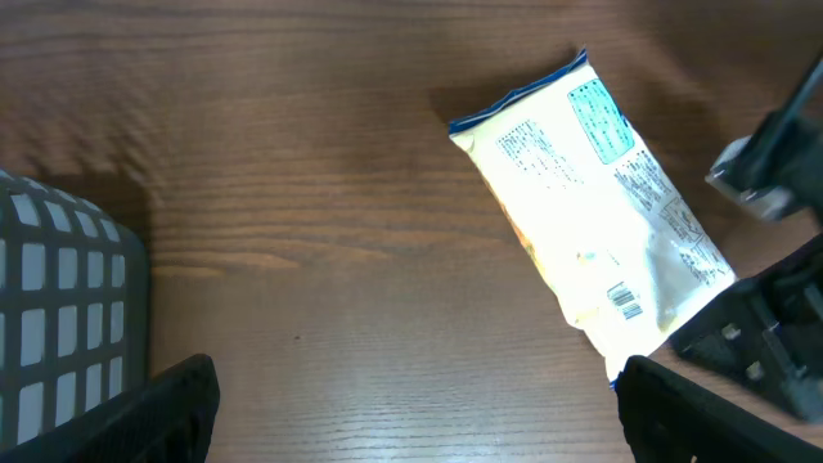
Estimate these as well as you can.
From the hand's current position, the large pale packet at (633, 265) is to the right.
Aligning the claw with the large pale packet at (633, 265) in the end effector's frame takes 15.6 cm to the right and 7.9 cm down.
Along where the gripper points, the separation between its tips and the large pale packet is 18.5 cm.
